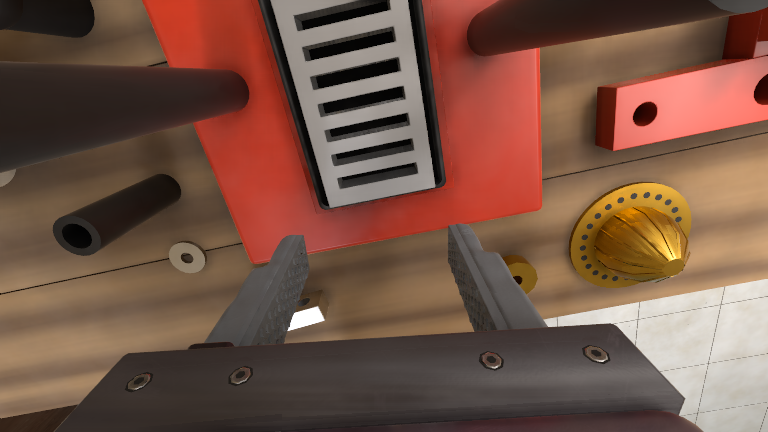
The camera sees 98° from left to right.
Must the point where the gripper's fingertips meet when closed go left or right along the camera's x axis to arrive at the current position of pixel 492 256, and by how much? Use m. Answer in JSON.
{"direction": "right", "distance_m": 0.045}

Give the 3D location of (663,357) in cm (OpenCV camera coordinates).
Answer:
(112.0, 56.7, 133.8)

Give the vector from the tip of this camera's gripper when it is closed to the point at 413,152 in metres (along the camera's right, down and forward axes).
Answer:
(0.018, -0.048, 0.007)

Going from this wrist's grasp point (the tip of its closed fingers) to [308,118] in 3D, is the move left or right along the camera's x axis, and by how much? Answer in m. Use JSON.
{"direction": "left", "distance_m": 0.033}

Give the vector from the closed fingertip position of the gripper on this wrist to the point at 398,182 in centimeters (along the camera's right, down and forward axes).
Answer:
(1.1, -3.3, 1.3)

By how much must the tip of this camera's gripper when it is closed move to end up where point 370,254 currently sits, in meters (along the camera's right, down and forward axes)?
(-0.007, 0.013, 0.080)

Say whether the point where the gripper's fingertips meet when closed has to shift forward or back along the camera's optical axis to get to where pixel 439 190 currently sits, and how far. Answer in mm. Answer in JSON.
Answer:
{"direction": "forward", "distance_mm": 36}

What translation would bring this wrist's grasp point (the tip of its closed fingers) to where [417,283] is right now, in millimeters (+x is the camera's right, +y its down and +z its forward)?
(29, 36, 90)

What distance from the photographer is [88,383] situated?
287mm

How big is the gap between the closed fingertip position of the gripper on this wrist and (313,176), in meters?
0.053

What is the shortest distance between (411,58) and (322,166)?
6.7 cm

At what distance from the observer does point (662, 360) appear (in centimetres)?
134.4

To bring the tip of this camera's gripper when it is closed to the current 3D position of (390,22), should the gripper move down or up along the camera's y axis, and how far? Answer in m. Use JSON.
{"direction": "up", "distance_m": 0.101}

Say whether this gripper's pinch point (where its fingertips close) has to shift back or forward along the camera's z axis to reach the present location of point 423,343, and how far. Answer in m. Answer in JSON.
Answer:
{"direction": "back", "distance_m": 0.091}

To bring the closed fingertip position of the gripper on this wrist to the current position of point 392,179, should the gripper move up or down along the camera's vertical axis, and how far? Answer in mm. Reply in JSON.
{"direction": "up", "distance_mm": 35}

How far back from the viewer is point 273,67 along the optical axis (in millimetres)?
168

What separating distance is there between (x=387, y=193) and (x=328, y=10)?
0.293ft

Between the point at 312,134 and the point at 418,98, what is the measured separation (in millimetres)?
55

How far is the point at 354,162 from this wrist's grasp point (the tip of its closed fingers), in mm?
45

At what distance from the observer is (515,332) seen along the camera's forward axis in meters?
0.073
